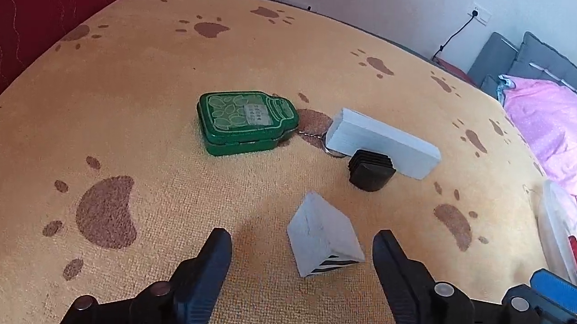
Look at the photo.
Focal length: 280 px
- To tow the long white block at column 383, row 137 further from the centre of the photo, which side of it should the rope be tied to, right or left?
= right
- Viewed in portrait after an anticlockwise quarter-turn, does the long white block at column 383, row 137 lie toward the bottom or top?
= top
